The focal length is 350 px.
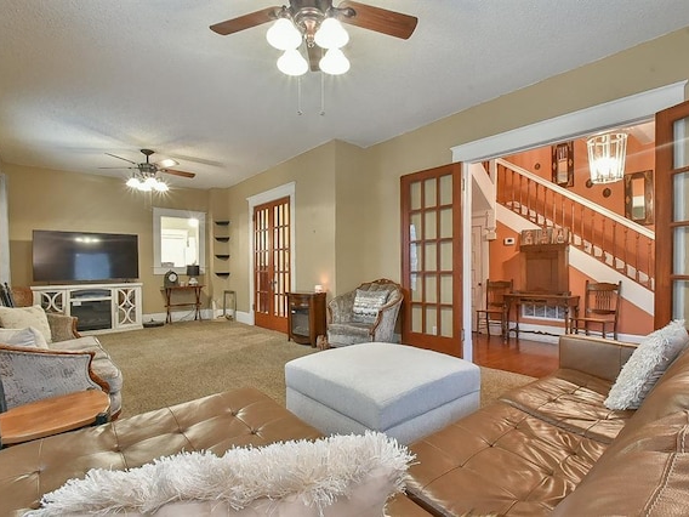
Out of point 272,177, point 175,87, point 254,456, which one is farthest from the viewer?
point 272,177

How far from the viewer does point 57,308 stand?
5.64 meters

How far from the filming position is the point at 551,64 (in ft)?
9.32

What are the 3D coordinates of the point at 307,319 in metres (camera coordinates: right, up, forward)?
(-0.50, -0.83, 4.74)

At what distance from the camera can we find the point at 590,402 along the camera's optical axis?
167 centimetres

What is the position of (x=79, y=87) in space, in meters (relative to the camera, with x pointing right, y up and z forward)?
(-2.41, 1.55, 3.25)

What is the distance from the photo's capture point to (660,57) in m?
2.49

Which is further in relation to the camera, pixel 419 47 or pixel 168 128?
pixel 168 128

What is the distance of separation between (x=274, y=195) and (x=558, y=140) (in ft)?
13.8

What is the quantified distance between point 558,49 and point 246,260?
5.73m

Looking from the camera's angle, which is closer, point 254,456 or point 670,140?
point 254,456

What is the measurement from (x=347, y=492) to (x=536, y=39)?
3.12m

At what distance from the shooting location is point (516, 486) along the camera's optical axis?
3.46 ft

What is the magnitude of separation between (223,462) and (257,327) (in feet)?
19.9

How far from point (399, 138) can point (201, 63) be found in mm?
2462

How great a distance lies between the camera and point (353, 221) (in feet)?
15.7

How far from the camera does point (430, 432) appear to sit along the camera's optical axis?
180 cm

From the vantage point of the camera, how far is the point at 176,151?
16.4 feet

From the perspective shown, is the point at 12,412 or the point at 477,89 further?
the point at 477,89

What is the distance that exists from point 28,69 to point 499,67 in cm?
390

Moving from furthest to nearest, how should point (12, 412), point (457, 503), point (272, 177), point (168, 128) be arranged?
point (272, 177), point (168, 128), point (12, 412), point (457, 503)

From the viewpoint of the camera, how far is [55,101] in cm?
352

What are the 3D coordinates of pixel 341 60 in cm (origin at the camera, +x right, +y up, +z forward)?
(-2, 116, 204)
